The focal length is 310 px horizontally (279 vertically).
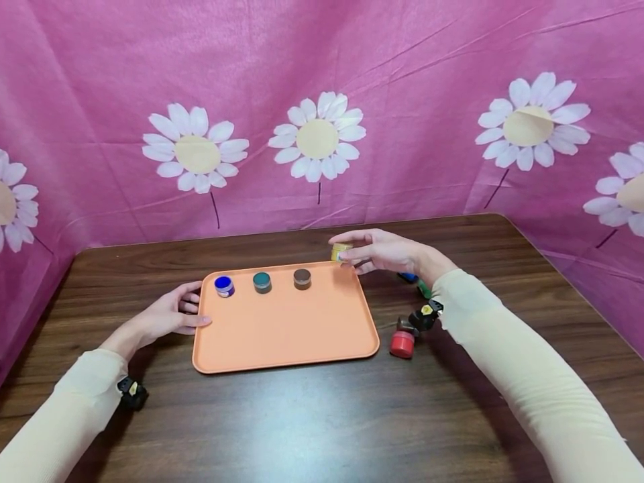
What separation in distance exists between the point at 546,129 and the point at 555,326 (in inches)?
14.95

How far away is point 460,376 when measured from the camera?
490 millimetres

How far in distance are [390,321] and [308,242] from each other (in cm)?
25.8

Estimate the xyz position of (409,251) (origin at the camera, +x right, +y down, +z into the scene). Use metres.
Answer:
(0.132, 0.017, 0.489)

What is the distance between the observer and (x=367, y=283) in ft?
2.04

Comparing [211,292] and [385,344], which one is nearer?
[385,344]

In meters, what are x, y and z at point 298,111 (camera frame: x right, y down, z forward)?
(-0.041, -0.253, 0.543)

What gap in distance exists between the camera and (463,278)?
0.45 m

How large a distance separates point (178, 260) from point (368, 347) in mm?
430

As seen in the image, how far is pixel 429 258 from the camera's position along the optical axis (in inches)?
18.77

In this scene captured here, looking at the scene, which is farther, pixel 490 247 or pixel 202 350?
pixel 490 247

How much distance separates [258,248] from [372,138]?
341 millimetres

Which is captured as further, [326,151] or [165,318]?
[326,151]

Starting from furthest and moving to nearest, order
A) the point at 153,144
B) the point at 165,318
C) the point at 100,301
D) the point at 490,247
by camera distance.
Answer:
1. the point at 490,247
2. the point at 100,301
3. the point at 153,144
4. the point at 165,318

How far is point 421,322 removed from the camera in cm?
47.1

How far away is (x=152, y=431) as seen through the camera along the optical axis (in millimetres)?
410

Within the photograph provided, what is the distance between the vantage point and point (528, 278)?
635 millimetres

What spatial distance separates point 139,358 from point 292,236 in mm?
397

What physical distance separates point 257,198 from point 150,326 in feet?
1.14

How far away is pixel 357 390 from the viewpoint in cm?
47.0

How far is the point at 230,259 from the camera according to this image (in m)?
0.65

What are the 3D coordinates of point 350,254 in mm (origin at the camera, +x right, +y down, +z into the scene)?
(46, 25, 521)

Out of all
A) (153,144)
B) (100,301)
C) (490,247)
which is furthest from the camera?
(490,247)
